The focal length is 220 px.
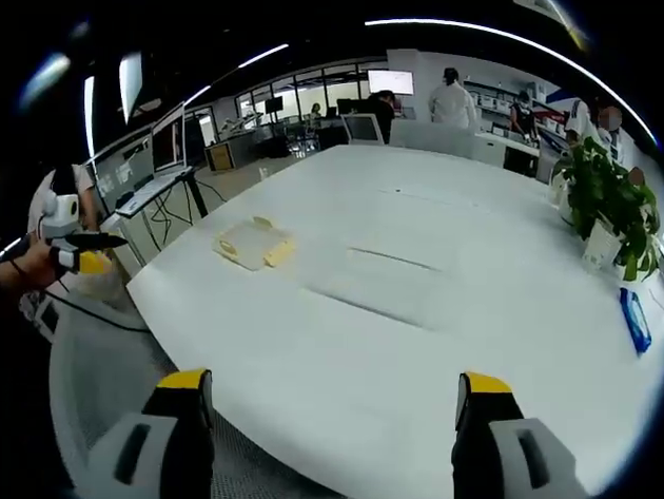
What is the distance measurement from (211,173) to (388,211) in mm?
5436

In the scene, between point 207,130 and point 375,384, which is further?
point 207,130

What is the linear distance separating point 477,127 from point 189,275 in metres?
2.765

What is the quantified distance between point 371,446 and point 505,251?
39.2 cm

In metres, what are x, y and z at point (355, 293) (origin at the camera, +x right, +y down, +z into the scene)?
(0.032, 0.060, 0.298)

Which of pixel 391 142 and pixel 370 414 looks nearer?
pixel 370 414

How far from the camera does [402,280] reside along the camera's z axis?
30.9 centimetres

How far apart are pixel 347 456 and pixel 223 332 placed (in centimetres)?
22.1

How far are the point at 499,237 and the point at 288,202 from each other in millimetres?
519

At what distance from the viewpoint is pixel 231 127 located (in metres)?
4.237

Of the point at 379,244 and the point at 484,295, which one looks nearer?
the point at 484,295

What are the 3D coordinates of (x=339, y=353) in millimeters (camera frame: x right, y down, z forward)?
(9, 116, 229)

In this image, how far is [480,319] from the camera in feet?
0.763

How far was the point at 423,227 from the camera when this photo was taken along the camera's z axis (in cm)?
41.3

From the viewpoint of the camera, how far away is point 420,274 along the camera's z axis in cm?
31.2

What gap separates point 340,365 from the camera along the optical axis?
21.7cm

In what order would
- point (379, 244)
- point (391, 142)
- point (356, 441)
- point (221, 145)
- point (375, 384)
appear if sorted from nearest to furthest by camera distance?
point (356, 441) → point (375, 384) → point (379, 244) → point (391, 142) → point (221, 145)

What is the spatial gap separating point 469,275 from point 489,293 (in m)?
0.045

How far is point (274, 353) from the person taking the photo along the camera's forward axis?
23.5cm

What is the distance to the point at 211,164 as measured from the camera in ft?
14.663

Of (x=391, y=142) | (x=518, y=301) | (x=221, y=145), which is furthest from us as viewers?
(x=221, y=145)

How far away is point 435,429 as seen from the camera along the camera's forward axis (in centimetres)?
14.1

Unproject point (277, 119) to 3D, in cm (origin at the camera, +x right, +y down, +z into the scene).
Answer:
(-129.1, -314.7, 458.5)
